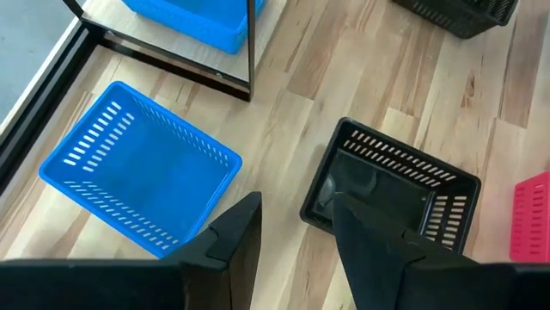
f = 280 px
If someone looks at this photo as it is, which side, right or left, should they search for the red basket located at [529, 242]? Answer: Right
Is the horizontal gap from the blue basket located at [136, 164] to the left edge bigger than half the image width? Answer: No
